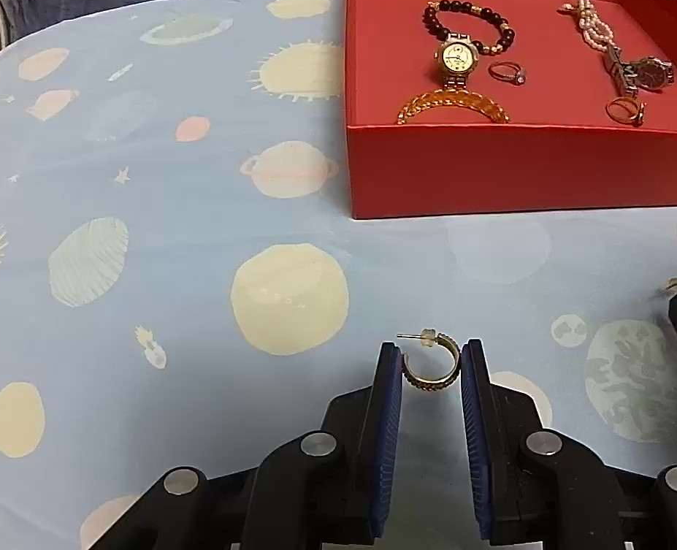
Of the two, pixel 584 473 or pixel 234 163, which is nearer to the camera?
pixel 584 473

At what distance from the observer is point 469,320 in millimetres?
158

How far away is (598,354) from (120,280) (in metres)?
0.195

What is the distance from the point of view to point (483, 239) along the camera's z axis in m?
0.175

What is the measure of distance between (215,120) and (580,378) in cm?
21.1

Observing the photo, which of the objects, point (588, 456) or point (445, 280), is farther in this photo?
point (445, 280)

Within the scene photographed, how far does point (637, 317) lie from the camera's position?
0.492 feet

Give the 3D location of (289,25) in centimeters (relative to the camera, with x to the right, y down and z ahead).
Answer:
(-4.1, -16.7, 27.6)

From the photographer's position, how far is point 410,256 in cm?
17.4

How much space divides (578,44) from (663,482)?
0.295 metres

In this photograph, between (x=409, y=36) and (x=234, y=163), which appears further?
(x=409, y=36)

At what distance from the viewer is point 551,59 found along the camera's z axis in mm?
241

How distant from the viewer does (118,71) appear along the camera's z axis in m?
0.269

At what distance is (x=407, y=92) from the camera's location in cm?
22.6

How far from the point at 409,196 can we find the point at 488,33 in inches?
6.66

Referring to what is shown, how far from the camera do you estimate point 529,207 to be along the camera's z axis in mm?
177

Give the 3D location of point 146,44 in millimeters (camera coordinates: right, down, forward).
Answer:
(-152, -164, 285)

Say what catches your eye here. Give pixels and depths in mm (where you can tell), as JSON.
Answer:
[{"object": "gold watch", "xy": [456, 57], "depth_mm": 215}, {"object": "bead bracelet", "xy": [469, 17]}, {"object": "red tray", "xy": [564, 172], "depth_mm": 157}, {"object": "gold chain", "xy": [453, 108]}, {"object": "dark watch", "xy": [650, 71], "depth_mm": 211}, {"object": "ring", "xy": [507, 71]}]
